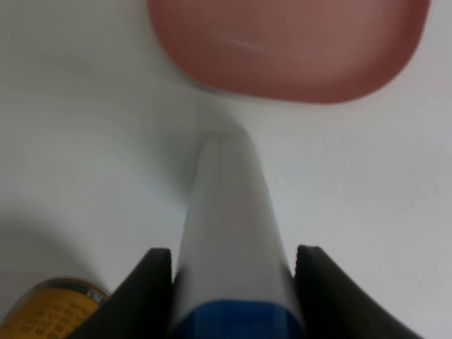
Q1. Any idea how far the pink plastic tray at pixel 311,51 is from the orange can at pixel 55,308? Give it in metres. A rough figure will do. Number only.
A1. 0.18

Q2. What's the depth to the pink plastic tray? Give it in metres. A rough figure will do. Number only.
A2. 0.22

